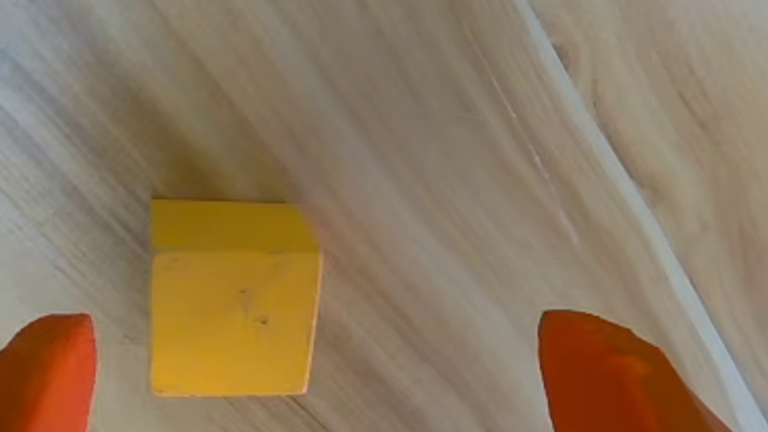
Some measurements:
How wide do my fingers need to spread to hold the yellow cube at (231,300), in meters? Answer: 0.040 meters
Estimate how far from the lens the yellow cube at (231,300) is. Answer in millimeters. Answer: 192 millimeters
